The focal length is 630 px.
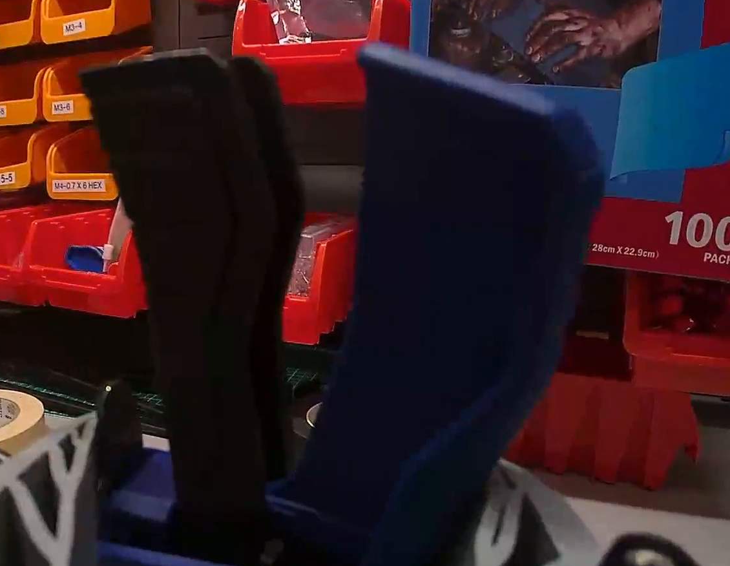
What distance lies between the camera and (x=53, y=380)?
0.517 metres

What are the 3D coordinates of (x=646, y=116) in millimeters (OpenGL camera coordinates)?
(138, 80, -311)

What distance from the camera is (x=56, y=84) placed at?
1.866ft

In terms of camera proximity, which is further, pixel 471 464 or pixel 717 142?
pixel 717 142

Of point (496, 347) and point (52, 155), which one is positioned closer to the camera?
point (496, 347)

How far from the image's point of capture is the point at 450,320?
80mm

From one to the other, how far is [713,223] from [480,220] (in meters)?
0.289

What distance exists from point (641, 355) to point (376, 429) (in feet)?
0.988

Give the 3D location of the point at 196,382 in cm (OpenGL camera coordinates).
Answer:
(-2.4, -1.5, -8.9)

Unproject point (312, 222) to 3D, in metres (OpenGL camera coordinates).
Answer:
(-0.042, 0.052, -0.545)

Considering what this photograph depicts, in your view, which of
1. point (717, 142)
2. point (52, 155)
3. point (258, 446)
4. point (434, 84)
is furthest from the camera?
point (52, 155)

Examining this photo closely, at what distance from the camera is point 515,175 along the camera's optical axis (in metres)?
0.073

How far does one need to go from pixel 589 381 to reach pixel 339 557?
1.120ft

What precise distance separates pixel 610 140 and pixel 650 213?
0.135 ft

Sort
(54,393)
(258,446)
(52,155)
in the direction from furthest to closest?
(52,155), (54,393), (258,446)

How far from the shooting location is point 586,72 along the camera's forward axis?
1.026ft

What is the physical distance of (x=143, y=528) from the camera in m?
0.097

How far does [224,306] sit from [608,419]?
1.237 feet

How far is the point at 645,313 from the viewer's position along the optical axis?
352mm

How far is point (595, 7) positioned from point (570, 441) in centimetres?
26.6

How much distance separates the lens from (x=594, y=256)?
33.5 cm

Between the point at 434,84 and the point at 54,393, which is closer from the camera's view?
the point at 434,84

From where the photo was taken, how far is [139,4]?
0.568m
